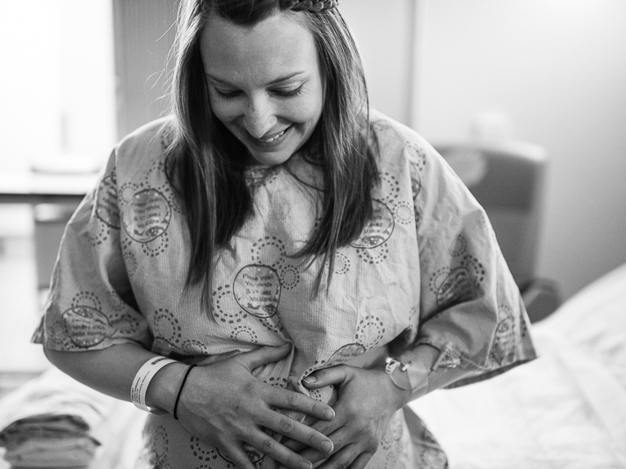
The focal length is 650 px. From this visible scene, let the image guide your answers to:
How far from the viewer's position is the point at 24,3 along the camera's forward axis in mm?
3021

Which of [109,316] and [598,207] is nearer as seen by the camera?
[109,316]

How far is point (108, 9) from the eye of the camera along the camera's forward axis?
149 cm

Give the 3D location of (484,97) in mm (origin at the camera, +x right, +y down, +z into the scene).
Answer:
(656, -525, 2517)

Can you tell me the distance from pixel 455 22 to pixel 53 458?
200 cm

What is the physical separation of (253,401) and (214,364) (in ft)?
0.26

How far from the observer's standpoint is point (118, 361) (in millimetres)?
955

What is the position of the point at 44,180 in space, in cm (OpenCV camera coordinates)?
(-93, -19, 226)

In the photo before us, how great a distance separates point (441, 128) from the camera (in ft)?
8.35

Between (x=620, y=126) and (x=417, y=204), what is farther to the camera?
(x=620, y=126)

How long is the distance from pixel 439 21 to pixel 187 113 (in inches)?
68.8

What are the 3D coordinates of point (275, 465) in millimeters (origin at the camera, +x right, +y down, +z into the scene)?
(-53, 325, 920)

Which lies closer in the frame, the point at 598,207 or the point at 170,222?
the point at 170,222

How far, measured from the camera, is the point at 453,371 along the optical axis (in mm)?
993

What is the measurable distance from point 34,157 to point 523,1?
1889mm

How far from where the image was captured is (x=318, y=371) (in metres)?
0.94

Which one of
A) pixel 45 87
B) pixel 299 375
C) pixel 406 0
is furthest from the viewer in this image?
pixel 45 87

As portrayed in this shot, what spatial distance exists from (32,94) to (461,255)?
10.1ft

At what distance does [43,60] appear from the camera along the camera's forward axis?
11.0ft

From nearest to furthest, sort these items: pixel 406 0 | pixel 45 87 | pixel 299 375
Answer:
pixel 299 375 → pixel 406 0 → pixel 45 87

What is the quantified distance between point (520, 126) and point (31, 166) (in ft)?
6.03

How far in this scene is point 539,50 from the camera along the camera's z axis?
96.2 inches

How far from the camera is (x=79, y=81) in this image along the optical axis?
7.12 ft
